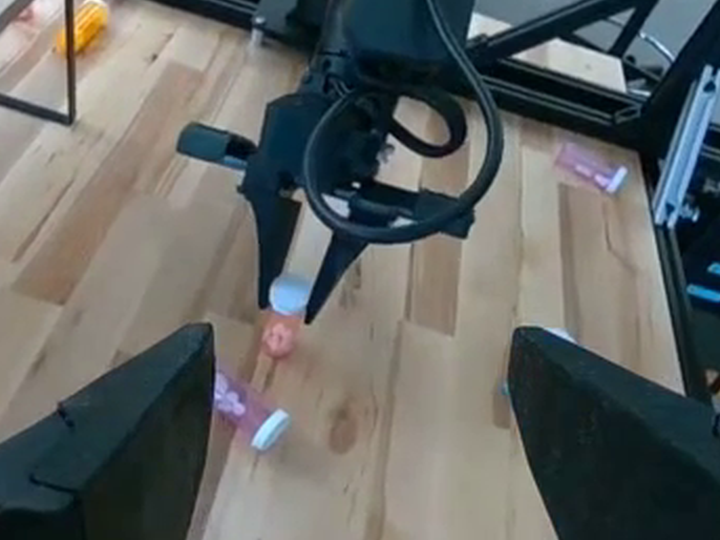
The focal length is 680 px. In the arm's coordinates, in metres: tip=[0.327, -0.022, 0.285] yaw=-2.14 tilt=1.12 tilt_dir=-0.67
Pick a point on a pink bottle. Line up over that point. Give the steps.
Pink bottle: at (263, 423)
Going straight down, the gripper lands: below the image
Offset right in the image ≈ 0.019 m
Offset up in the image ≈ 0.148 m
Image right, in the arm's axes = (cos(yaw), sin(yaw)) = (cos(-2.14), sin(-2.14)) = (-0.539, -0.842)
Image up, in the arm's axes = (-sin(yaw), cos(yaw)) = (0.842, -0.539)
Move = offset right × image right + offset up × image up = 0.019 × (-0.539, -0.842) + 0.148 × (0.842, -0.539) = (0.114, -0.096) m
New position = tip + move = (0.327, -0.022) + (0.114, -0.096) = (0.441, -0.118) m
Length of the move = √(0.114² + (-0.096)²) = 0.149 m
Already lined up (within 0.02 m)? 0.149 ≥ 0.02, so no
